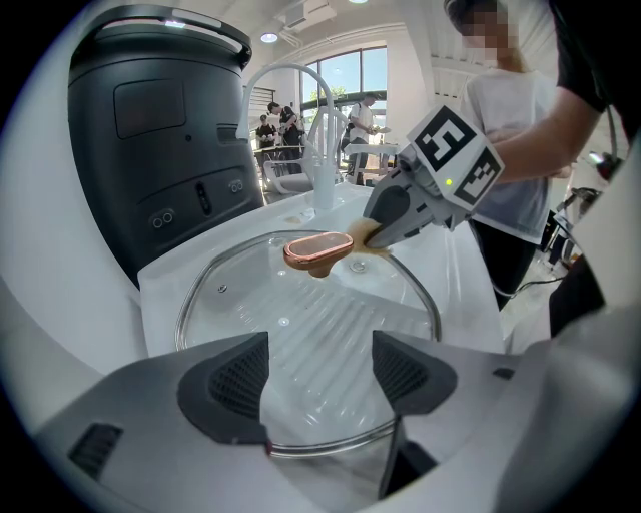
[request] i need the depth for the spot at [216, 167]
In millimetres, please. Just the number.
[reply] 330
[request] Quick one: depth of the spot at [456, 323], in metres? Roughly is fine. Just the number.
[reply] 0.14
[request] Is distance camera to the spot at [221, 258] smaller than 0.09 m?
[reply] No.
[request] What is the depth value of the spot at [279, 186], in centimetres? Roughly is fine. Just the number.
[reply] 106
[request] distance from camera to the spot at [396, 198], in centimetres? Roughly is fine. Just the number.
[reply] 19
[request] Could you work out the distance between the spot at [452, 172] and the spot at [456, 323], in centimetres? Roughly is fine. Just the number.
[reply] 17
